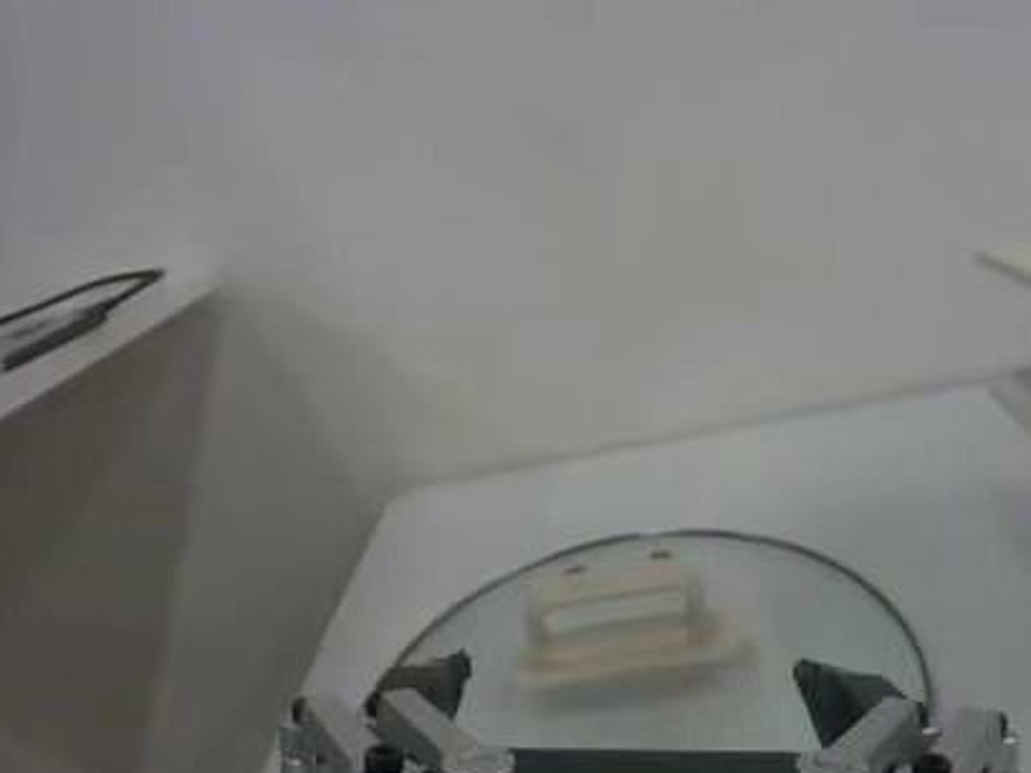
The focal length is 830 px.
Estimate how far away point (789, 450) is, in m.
0.596
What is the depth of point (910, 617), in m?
0.420
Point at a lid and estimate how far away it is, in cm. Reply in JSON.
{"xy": [635, 642], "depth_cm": 38.2}
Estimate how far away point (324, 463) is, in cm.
66.3
